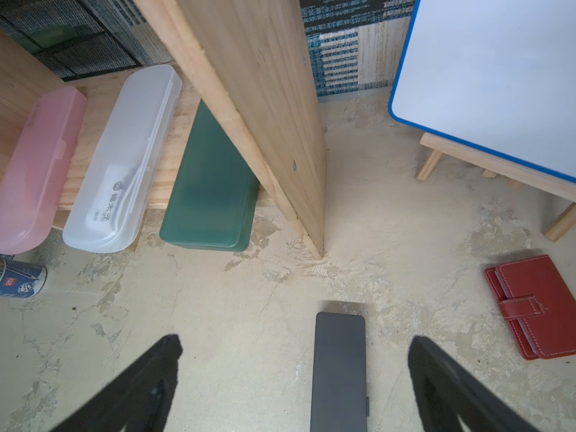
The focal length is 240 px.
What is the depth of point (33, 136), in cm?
31.3
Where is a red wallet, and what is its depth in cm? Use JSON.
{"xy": [553, 332], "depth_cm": 28.5}
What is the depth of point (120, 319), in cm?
45.0
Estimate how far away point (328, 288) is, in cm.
38.2
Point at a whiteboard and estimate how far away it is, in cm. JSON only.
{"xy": [520, 78], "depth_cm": 25.8}
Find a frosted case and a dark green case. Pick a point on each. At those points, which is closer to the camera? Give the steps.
Frosted case: pixel (104, 219), depth ~ 22.9 cm
Dark green case: pixel (210, 212), depth ~ 20.2 cm
Comparison: 20.2 < 22.9
Answer: dark green case
